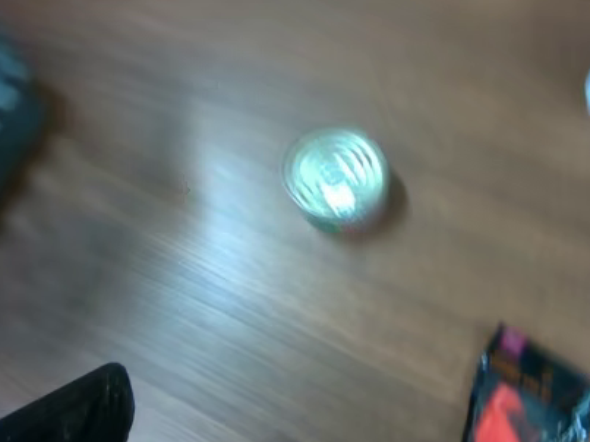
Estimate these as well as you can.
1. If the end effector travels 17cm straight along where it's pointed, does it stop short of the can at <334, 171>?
yes
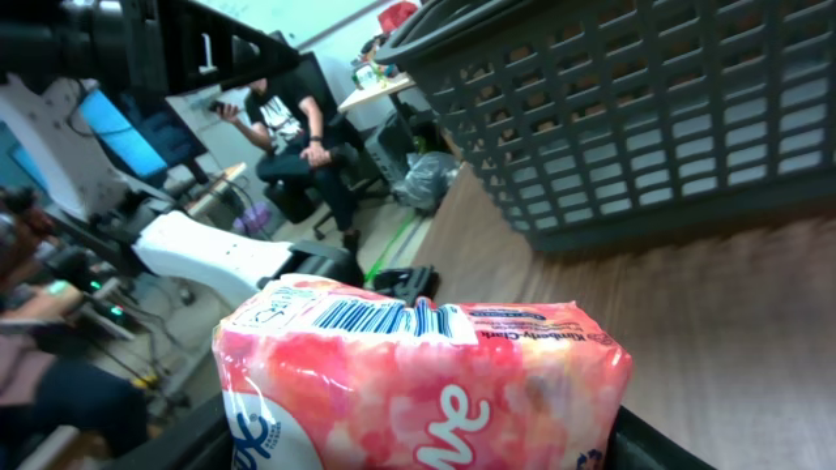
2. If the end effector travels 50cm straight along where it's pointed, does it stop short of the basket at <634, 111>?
no
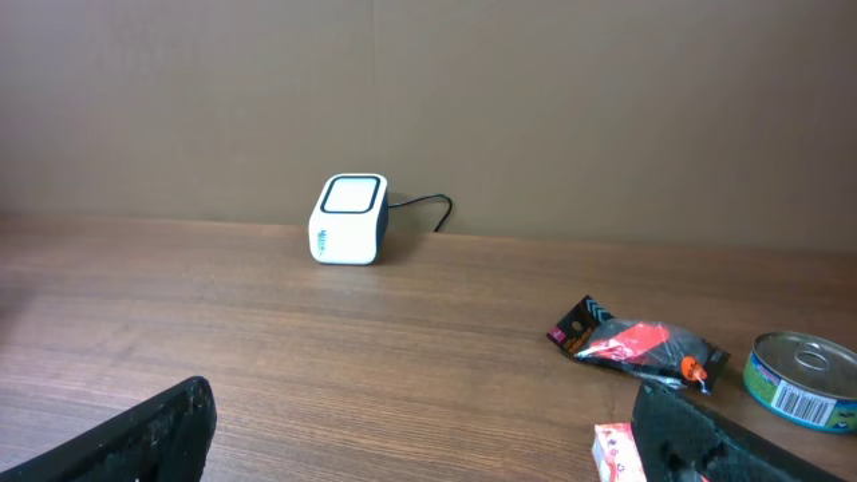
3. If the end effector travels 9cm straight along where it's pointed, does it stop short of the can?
yes
